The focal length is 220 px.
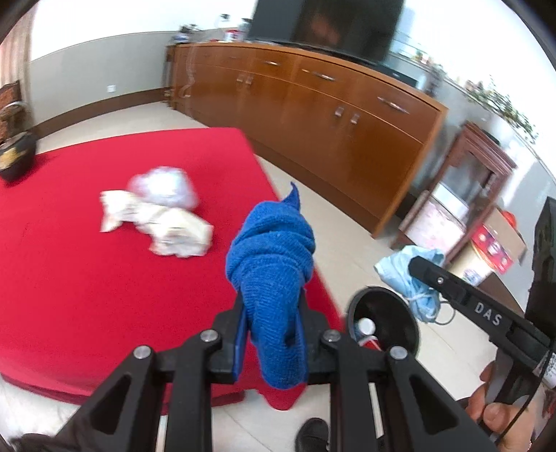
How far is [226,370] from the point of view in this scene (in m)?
0.059

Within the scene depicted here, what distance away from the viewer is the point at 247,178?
37.4 centimetres

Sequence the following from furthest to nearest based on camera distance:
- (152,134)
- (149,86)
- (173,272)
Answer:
(149,86)
(152,134)
(173,272)

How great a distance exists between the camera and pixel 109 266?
0.192 m

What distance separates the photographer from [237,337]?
0.243ft

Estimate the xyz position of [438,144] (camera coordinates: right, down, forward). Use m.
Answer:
(0.956, -0.497, 0.999)

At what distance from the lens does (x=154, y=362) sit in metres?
0.057

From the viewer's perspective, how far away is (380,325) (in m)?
0.588

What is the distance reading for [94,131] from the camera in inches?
55.00

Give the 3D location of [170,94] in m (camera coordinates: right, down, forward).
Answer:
(-1.206, -1.525, 1.991)

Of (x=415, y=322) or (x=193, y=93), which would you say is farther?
(x=193, y=93)

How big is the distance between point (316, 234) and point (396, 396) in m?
0.987

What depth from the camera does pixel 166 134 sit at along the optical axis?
0.458 metres

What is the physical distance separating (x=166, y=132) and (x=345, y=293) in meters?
0.812

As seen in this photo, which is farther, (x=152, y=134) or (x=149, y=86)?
(x=149, y=86)

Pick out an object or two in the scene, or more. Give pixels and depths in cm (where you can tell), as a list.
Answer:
- dark round pot (15, 161)
- long wooden sideboard (312, 110): 105.8 cm
- wooden side stand (468, 193)
- clear plastic wad (164, 190)
- red-covered table (77, 280)
- cardboard box (493, 244)

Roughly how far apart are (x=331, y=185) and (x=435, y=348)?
99.4cm

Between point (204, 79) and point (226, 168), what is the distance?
1.657 metres
